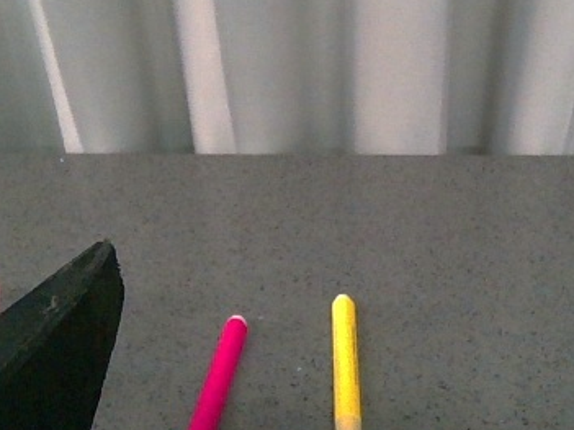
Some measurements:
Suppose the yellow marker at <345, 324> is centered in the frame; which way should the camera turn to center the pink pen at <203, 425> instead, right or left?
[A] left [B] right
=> [A]
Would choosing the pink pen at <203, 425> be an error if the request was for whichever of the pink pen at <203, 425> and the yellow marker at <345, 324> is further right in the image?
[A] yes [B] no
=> [A]
